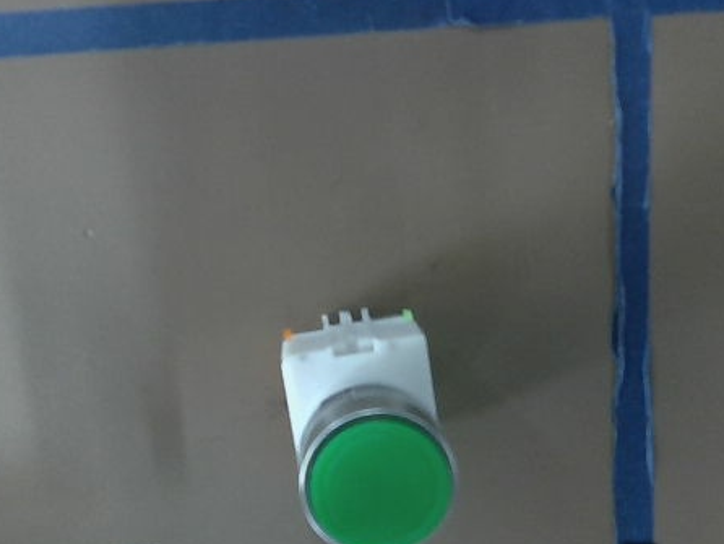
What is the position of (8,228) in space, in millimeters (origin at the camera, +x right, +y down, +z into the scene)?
(-84, -10, 175)

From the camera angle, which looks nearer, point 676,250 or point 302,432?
point 302,432

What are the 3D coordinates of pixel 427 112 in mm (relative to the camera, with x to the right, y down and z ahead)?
(15, -38, 179)

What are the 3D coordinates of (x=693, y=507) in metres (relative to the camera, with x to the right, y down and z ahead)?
(0.088, 0.062, 0.201)

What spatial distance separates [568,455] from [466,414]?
29 mm

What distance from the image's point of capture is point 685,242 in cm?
19.0

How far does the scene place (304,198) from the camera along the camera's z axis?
0.180m

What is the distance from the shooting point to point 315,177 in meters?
0.179

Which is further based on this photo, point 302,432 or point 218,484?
point 218,484

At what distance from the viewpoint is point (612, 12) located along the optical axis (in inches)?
7.06

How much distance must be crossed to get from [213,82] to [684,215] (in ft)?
0.388

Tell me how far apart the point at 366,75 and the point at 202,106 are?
0.128 feet

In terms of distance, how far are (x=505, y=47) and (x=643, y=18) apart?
33mm

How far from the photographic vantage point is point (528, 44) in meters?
0.179

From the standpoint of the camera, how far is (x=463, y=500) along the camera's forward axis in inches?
7.69

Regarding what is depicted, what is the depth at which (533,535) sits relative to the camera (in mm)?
199

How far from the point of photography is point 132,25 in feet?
0.558

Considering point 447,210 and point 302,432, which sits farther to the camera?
point 447,210

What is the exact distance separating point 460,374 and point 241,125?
0.267ft

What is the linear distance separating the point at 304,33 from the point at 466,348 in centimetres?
8.5

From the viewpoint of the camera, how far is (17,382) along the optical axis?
0.592 ft
